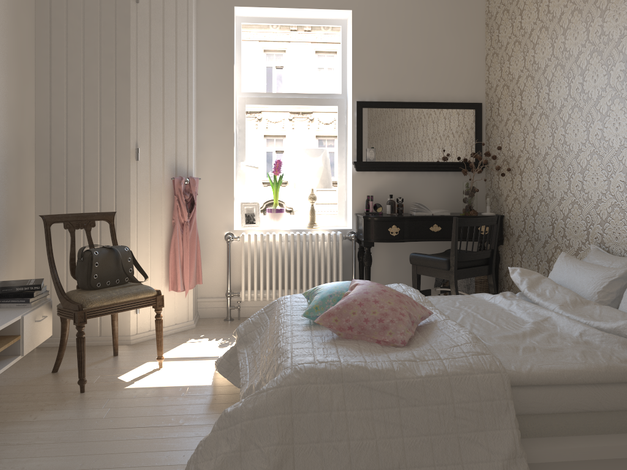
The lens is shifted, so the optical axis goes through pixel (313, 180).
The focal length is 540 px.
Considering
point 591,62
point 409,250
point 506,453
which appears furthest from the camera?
point 409,250

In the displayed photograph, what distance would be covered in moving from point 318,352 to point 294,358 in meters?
0.10

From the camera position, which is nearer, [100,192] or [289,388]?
[289,388]

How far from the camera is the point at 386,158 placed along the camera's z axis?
14.5ft

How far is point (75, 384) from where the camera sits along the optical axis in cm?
289

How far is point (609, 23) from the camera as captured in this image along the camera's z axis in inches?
114

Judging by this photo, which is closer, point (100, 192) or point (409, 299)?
point (409, 299)

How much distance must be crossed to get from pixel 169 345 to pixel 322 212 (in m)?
1.69

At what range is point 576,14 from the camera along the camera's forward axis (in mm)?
3208

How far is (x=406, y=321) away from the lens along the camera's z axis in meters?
1.95

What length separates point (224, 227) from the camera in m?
4.30

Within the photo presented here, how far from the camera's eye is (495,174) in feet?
14.2

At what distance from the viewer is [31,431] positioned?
92.1 inches

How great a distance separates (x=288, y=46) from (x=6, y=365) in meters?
3.19

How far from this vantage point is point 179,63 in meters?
3.90

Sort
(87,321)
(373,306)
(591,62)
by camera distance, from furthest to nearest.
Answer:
(87,321), (591,62), (373,306)

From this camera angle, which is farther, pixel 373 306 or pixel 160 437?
pixel 160 437

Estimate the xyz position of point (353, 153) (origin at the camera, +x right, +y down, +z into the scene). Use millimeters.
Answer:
(327, -223, 4400)

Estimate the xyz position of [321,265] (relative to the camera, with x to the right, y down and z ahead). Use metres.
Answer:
(0.06, 0.67, 4.25)

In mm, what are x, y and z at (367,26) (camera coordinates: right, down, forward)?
(443, -1258, 4412)

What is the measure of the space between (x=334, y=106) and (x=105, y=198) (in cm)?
202

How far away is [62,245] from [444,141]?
9.78ft

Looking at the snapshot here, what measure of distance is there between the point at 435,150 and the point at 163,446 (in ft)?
10.1
